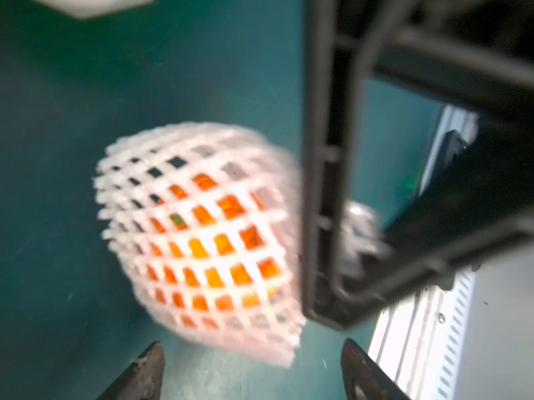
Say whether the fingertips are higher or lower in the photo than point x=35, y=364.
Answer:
higher
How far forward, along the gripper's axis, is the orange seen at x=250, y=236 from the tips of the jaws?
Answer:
roughly 7 millimeters
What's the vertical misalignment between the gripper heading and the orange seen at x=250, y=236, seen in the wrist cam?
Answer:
43 millimeters up
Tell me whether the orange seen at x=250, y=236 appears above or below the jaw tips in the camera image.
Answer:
above
